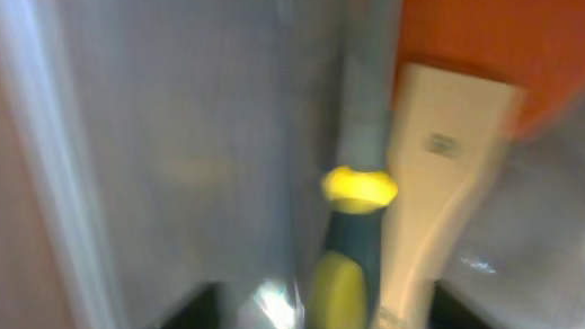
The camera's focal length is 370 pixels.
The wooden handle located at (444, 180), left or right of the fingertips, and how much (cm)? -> right: 4.4
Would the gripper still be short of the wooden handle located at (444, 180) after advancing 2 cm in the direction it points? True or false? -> True
